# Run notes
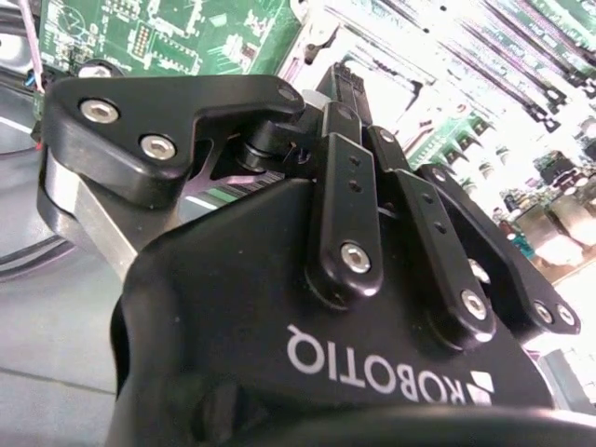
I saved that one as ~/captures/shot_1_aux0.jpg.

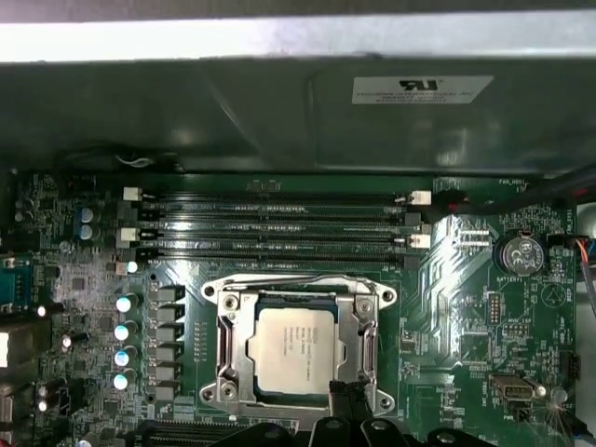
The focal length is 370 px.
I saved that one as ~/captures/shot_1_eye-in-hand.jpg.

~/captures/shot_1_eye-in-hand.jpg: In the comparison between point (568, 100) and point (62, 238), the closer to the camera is point (568, 100).
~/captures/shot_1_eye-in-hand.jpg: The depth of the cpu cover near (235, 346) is 7.6in.
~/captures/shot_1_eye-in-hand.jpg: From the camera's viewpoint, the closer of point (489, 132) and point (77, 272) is point (489, 132).
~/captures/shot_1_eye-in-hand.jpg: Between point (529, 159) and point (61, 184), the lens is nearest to point (529, 159).
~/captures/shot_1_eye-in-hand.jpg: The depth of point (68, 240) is 8.0in.
